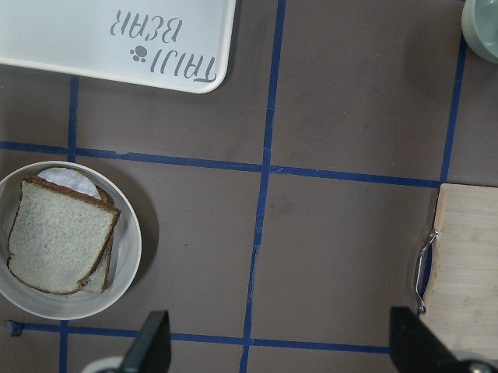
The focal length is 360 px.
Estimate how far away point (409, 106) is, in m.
0.459
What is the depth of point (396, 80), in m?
0.454
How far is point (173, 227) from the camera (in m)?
0.465
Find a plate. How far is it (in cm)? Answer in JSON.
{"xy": [80, 305], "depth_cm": 46.4}
